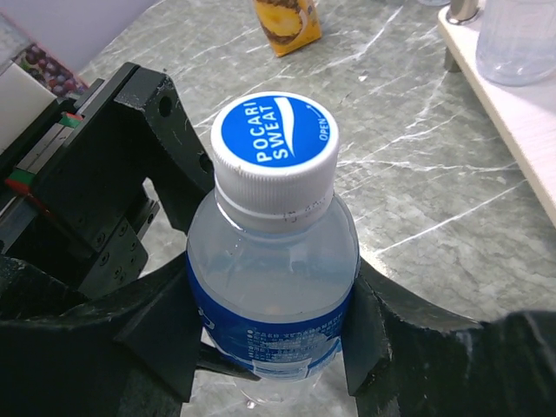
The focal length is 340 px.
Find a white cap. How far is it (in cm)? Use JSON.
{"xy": [274, 141], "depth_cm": 8.1}
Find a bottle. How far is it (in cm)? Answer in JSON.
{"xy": [273, 248], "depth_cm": 9.4}
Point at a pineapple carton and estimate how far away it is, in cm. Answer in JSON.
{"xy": [290, 23], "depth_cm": 44.3}
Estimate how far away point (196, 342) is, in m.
0.107
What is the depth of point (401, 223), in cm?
33.5
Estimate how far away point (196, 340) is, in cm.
10.8
